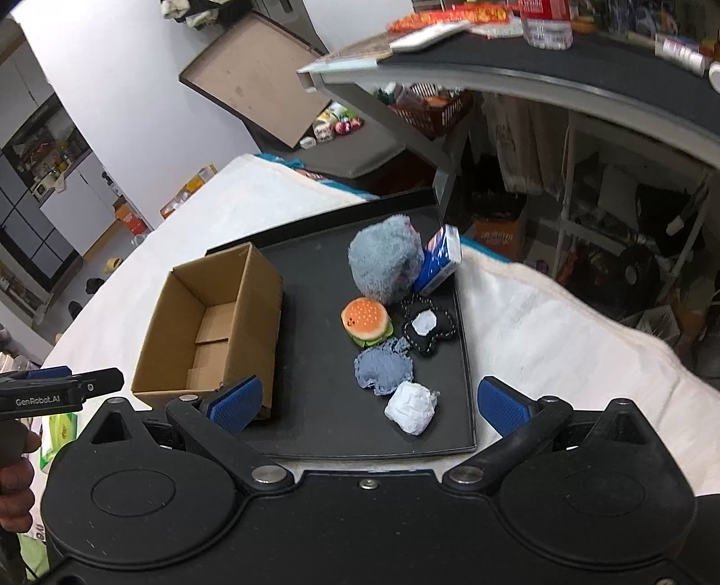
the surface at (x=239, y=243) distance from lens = 0.544 meters.
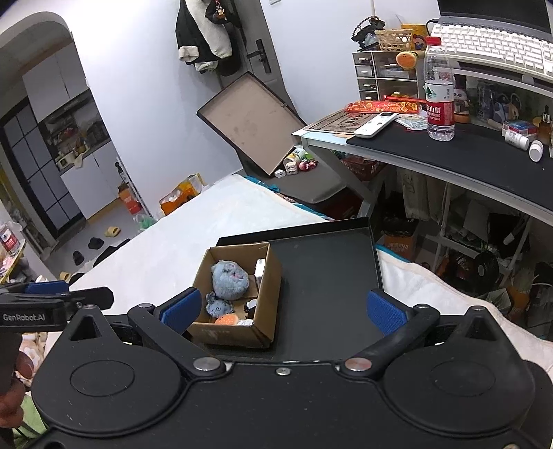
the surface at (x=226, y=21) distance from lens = 1.084 meters.
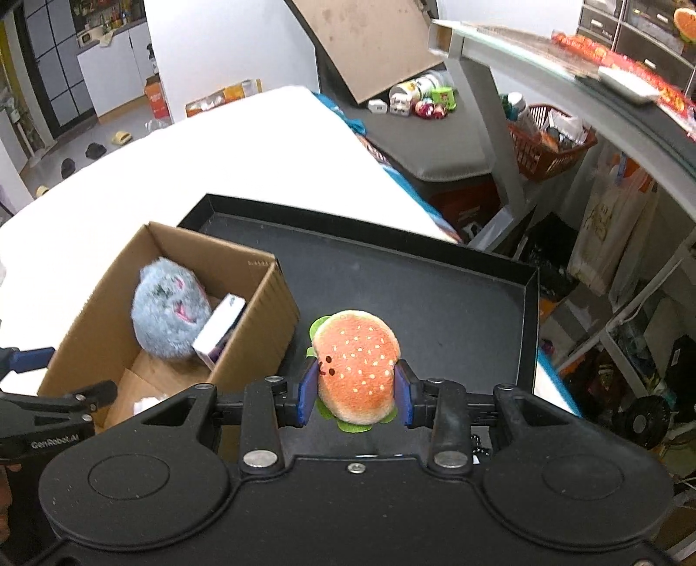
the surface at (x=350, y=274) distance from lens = 0.339 meters.
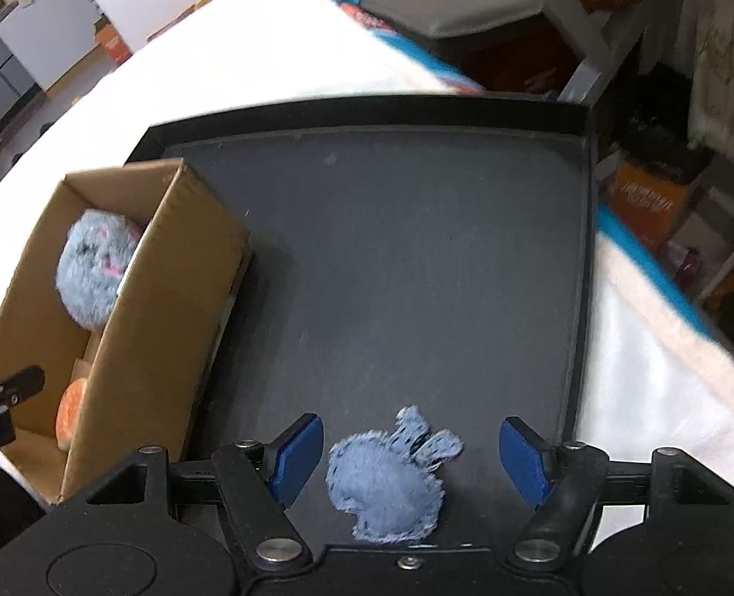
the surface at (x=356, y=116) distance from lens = 0.322 meters.
